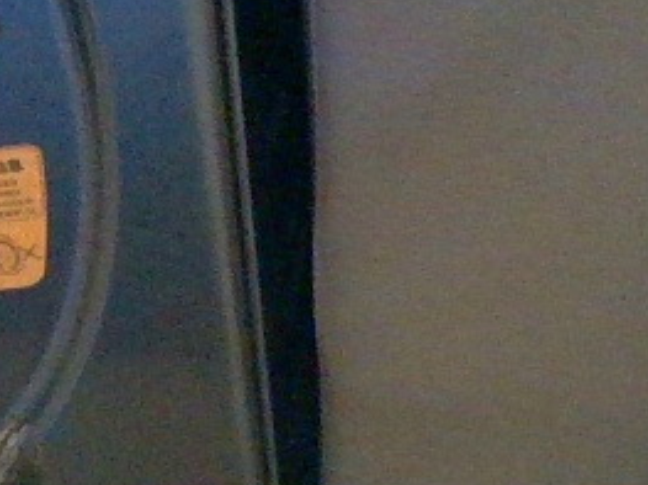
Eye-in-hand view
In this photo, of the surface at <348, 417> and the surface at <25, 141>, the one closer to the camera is the surface at <25, 141>.
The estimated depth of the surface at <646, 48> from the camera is 33.4 centimeters.
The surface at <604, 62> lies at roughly 33.8 centimeters from the camera.
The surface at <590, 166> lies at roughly 36.2 centimeters from the camera.
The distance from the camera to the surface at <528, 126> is 35.4 centimeters.
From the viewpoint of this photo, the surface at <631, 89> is 34.3 centimeters away.
